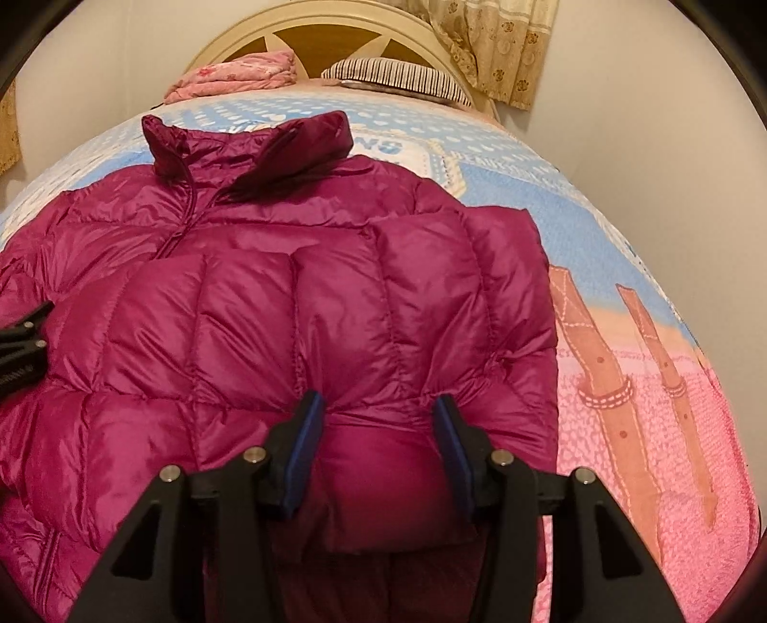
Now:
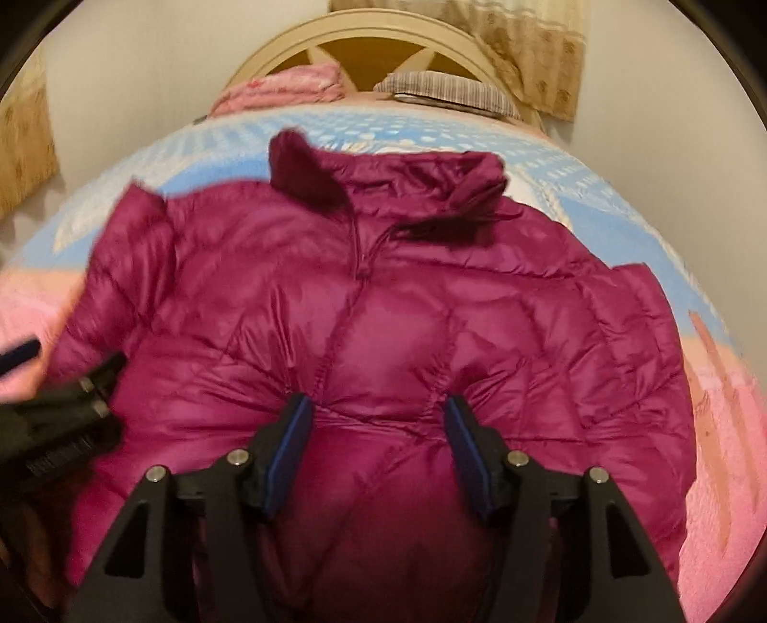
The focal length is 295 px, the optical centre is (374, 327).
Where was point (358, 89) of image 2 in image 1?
[309, 76]
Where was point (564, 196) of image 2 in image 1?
[474, 164]
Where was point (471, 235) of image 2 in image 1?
[292, 191]
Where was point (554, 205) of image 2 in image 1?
[451, 171]
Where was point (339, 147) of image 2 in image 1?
[246, 129]
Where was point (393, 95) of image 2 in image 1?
[340, 81]
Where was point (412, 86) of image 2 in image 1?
[360, 71]
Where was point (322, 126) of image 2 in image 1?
[246, 111]
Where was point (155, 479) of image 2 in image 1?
on the gripper
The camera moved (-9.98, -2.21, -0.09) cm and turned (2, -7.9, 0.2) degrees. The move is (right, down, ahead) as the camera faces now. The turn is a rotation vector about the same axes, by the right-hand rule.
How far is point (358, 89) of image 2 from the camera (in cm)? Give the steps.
In image 1: (309, 76)
Lens distortion: too large to triangulate
Depth by eye: about 116.9 cm
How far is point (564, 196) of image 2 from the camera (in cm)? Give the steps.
In image 1: (474, 164)
Lens distortion: too large to triangulate
Depth by eye: about 36.1 cm
